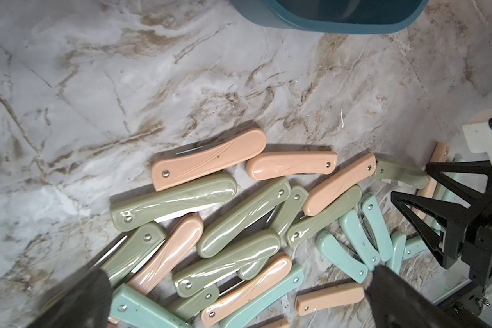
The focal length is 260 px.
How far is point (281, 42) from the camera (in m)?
0.228
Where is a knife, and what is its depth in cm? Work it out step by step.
Location: (172, 172)
Edges: (151, 178), (266, 139)
Apparent size = sqrt((266 - 151)^2 + (178 - 139)^2) = 121 px
Physical size ≈ 9.7 cm
Depth = focal length * physical size / apparent size = 260 * 9.7 / 121 = 20.8 cm
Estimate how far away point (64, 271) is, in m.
0.192
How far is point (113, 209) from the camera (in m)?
0.189
